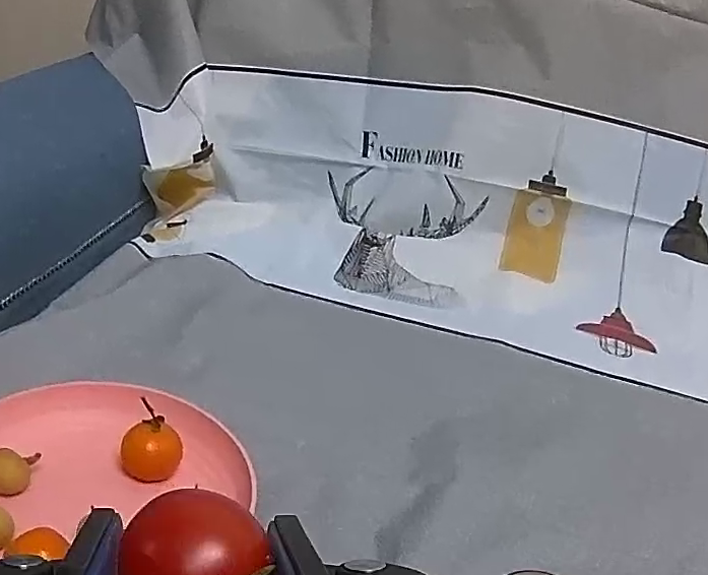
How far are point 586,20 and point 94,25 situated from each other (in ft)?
1.85

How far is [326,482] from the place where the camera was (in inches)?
18.82

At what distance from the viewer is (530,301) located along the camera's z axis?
72.0cm

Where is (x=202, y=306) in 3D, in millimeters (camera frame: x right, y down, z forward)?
(-130, 16, 645)

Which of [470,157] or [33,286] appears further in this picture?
[470,157]

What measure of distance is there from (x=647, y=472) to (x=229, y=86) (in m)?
0.57

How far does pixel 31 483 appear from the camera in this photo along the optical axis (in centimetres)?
42.1

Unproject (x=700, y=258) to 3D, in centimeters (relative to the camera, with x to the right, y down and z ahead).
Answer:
(37.1, -3.6, 74.9)

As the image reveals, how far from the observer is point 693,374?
2.110 feet

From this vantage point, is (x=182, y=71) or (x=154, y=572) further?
(x=182, y=71)

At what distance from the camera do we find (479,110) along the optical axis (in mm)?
748

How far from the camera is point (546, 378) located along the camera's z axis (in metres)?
0.62

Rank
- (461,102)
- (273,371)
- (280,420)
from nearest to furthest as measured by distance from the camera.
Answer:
(280,420) → (273,371) → (461,102)

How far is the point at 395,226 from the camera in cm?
78.0

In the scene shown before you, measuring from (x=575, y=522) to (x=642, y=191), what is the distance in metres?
0.41

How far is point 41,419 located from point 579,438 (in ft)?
1.27

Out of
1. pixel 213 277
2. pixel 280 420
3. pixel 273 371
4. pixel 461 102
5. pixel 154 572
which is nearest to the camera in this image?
pixel 154 572

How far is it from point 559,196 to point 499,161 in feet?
0.24

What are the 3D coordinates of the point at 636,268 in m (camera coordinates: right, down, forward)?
(0.295, -0.023, 0.751)

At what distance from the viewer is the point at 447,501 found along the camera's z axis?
0.47 m

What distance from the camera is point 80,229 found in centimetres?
66.1

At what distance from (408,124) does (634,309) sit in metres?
0.29
